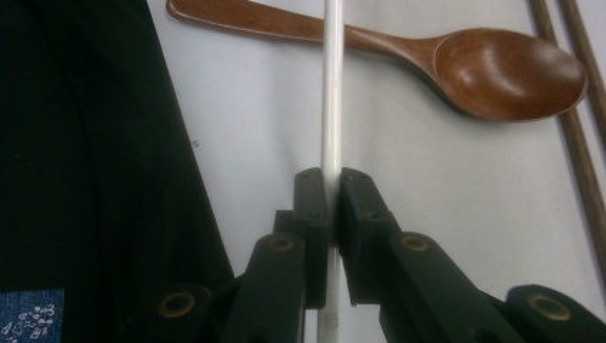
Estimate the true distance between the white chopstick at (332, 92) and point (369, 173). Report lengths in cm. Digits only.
6.0
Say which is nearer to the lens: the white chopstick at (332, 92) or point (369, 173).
white chopstick at (332, 92)
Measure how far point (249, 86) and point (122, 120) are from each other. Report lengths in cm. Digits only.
9.1
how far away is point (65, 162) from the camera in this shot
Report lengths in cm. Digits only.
15.8
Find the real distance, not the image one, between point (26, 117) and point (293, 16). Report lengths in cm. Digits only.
13.8
